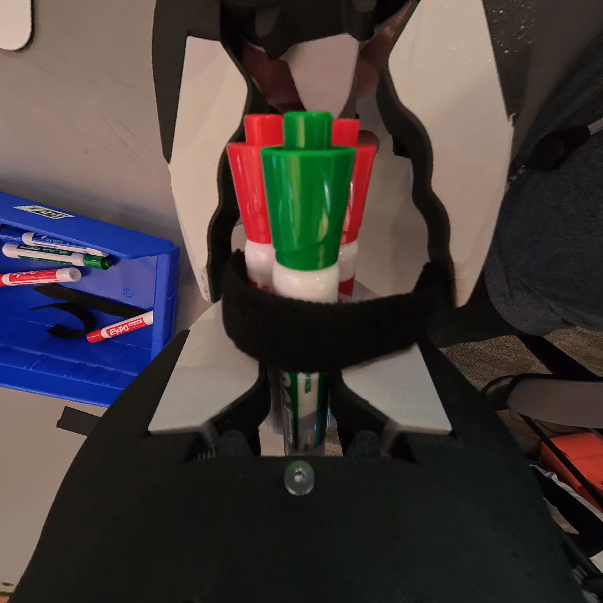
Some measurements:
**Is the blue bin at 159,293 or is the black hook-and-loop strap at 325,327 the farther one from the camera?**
the blue bin

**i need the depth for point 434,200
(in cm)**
8.0 centimetres

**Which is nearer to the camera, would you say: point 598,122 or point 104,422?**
point 104,422

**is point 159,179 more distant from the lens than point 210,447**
yes

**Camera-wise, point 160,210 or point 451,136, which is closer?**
point 451,136

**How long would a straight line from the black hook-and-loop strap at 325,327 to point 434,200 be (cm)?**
5.4 centimetres

